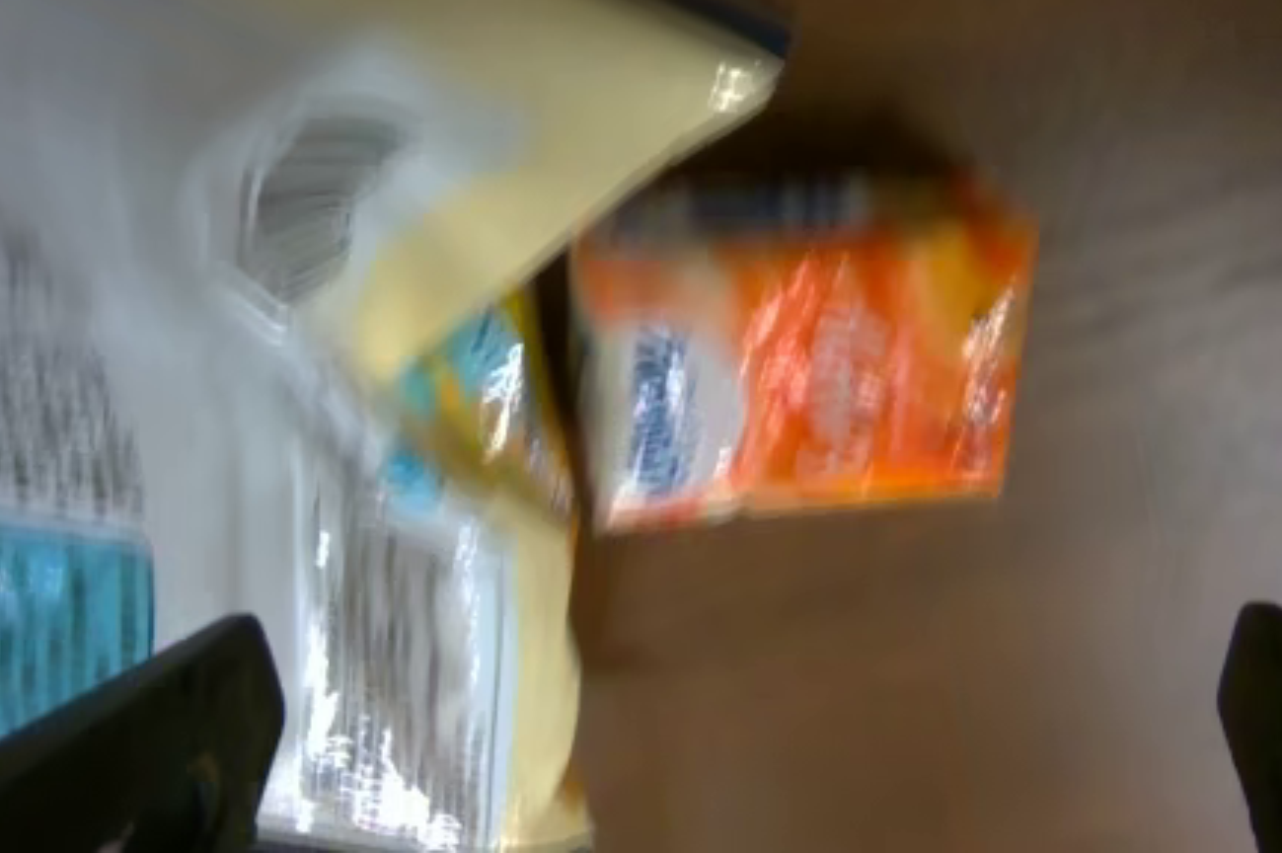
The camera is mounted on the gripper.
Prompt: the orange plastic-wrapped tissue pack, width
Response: 7.1 cm.

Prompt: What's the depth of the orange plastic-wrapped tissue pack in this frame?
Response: 15.1 cm.

